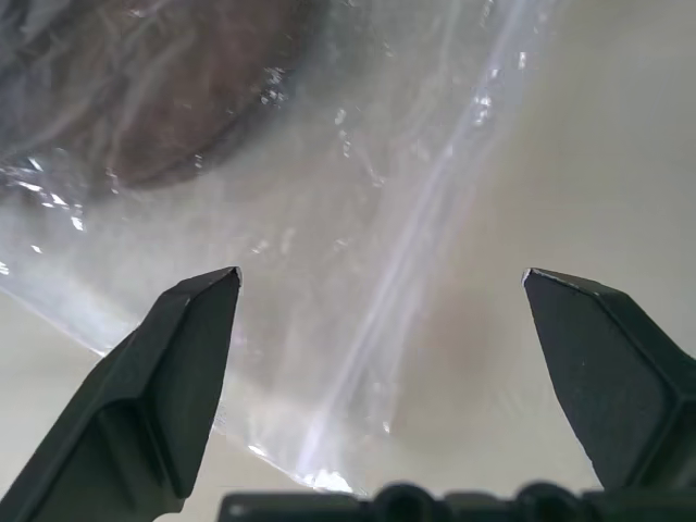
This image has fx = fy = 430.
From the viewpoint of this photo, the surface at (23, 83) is 139 mm away.
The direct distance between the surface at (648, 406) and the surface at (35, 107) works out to 183 mm.
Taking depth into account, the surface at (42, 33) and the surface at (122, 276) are 84 mm apart.
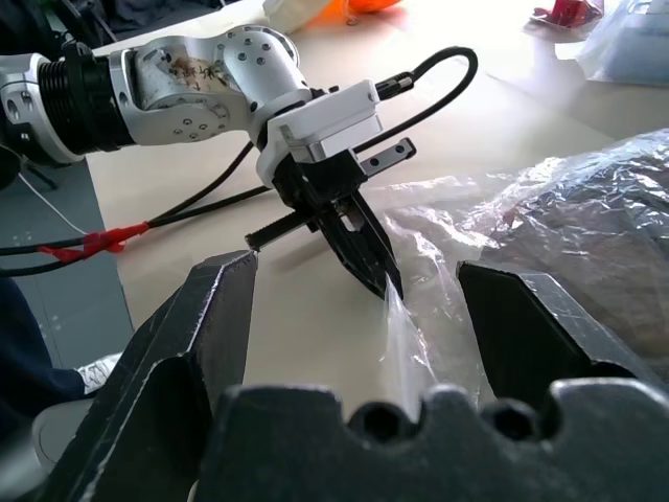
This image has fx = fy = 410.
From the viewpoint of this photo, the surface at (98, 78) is 241 mm away.
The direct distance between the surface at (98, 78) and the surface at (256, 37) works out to 96 mm.
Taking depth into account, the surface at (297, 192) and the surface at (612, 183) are 158 mm apart.
